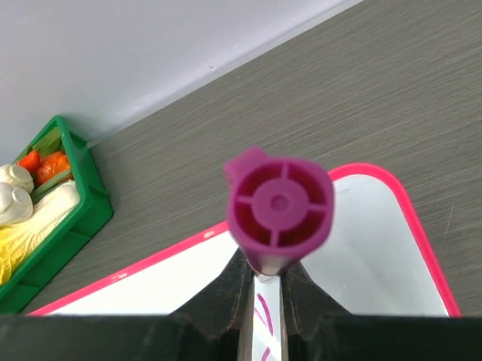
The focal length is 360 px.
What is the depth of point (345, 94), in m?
0.418
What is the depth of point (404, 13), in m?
0.417
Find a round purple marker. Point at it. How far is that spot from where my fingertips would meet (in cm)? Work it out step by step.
Where the fingertips would meet: at (267, 258), depth ≈ 14.9 cm
Round purple marker: at (279, 210), depth ≈ 5.6 cm
Forward = object depth - fingertip depth = 5.6 - 14.9 = -9.3 cm
Right of the fingertips ≈ 0.4 cm
Down from the fingertips ≈ -1.9 cm
Straight-line distance = sqrt(forward^2 + right^2 + down^2) = sqrt((-9.3)^2 + 0.4^2 + (-1.9)^2) = 9.5 cm
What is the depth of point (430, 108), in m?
0.362
